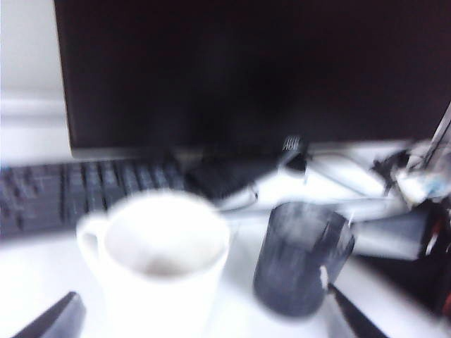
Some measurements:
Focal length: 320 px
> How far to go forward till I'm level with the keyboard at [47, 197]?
about 0.242 m
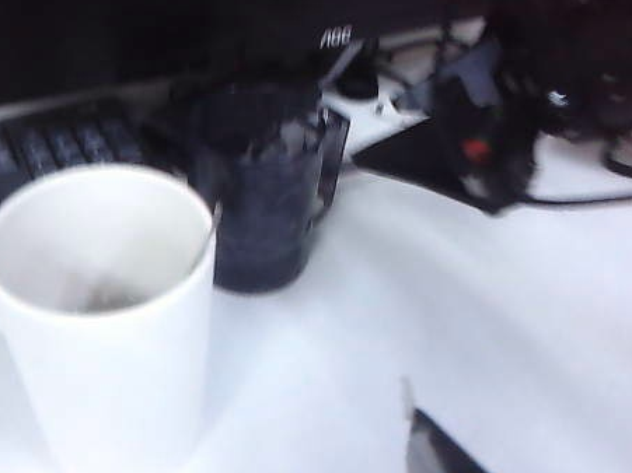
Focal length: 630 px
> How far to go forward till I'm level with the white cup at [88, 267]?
about 0.164 m
